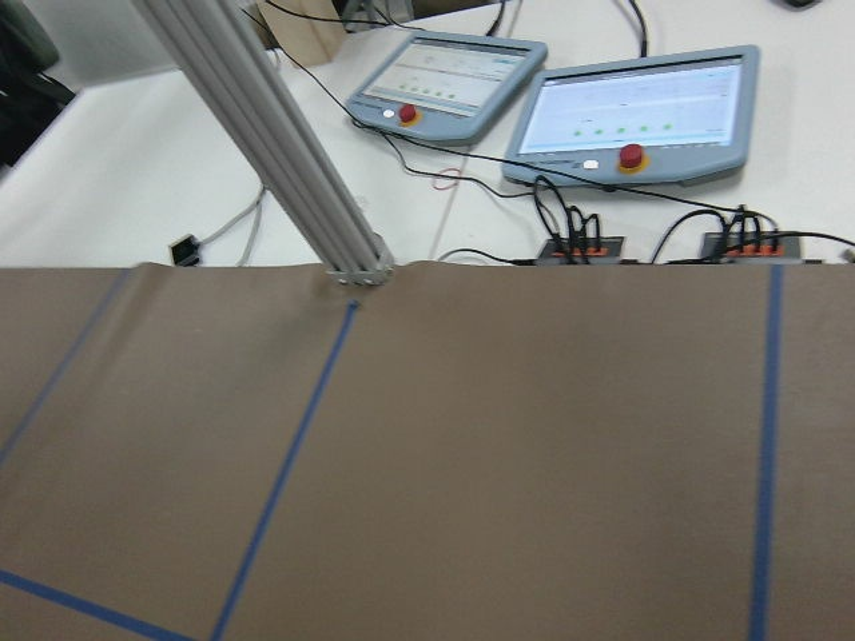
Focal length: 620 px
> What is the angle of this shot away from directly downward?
40 deg.
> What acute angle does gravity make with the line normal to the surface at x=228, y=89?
87 deg.
